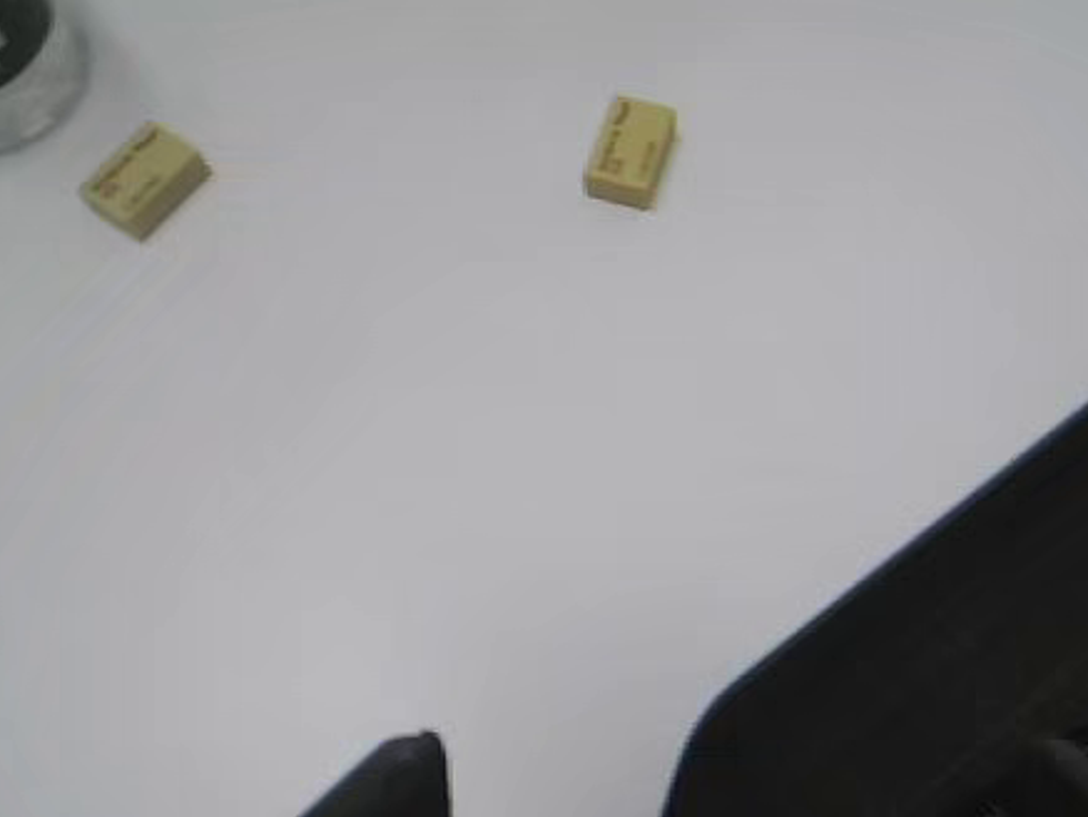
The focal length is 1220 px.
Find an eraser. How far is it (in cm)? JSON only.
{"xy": [140, 185], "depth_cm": 36.8}
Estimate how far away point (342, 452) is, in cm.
34.9
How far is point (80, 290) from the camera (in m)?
0.366
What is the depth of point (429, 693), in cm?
32.2
